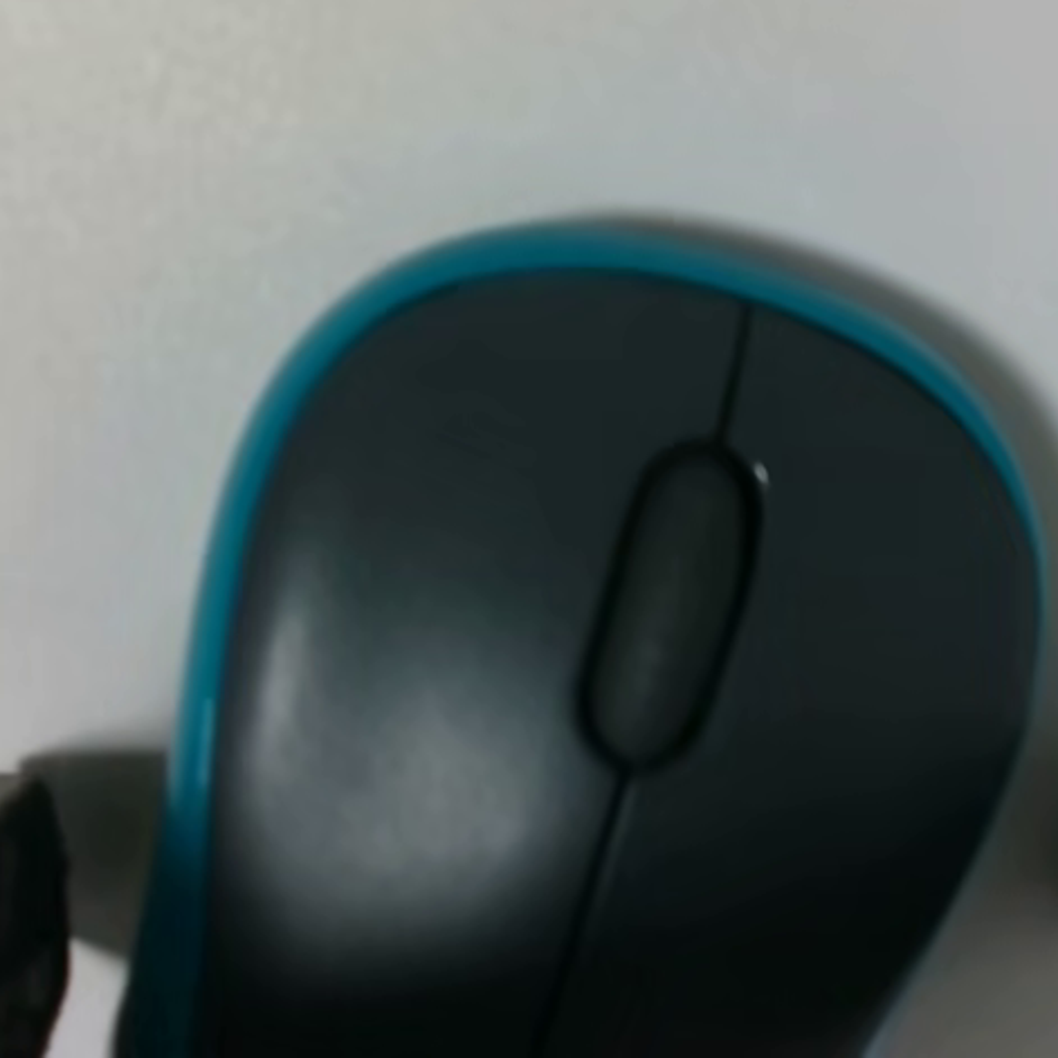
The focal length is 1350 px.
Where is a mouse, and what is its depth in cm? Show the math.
Pixel: (616, 630)
Edge pixels: (199, 609), (1015, 753)
Size in pixels = sqrt((1015 - 199)^2 + (753 - 609)^2) = 829 px
Physical size: about 5.6 cm
Depth = focal length * physical size / size in pixels = 1350 * 5.6 / 829 = 9.1 cm
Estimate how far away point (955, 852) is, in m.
0.09
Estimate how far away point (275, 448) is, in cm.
8.9
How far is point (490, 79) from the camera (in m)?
0.10
